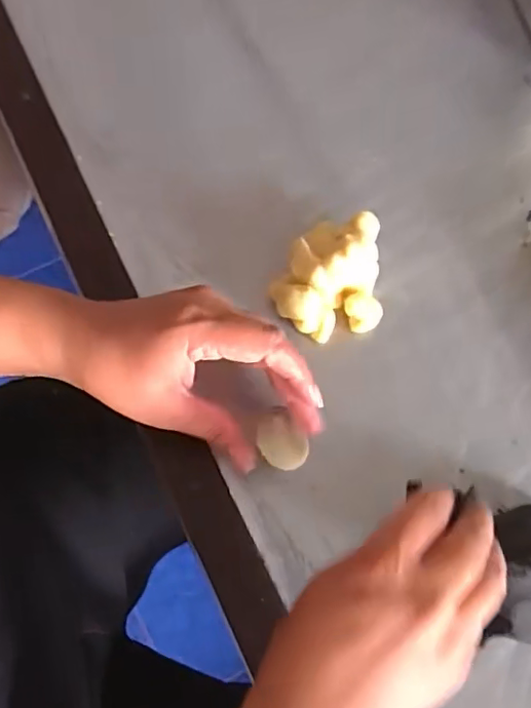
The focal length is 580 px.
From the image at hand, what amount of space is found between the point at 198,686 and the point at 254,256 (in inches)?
15.12

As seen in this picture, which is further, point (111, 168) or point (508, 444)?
point (111, 168)

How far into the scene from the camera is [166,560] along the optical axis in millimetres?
1022

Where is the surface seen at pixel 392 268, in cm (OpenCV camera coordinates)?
(8.9, -5.0, 43.8)

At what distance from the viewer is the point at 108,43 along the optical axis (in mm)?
528

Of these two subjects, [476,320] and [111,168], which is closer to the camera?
[476,320]

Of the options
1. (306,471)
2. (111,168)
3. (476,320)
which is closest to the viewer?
(306,471)

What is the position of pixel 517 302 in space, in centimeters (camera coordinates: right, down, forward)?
(17.4, -2.7, 42.7)

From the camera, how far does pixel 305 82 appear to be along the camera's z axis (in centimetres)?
50.2

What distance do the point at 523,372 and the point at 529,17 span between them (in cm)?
28.0

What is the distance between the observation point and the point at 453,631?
239 millimetres

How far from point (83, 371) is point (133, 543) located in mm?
206

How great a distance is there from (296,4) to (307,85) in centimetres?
8.0

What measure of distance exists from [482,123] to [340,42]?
12.5 cm

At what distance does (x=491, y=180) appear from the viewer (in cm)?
46.9

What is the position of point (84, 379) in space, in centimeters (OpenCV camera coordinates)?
(-10.3, 2.0, 33.6)

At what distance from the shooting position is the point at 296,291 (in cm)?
39.6

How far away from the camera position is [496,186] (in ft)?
1.532

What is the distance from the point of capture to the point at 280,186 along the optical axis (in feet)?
1.538

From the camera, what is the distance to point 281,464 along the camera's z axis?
14.04 inches

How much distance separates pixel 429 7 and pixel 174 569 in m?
0.879

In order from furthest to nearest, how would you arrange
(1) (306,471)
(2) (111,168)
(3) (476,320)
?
(2) (111,168)
(3) (476,320)
(1) (306,471)
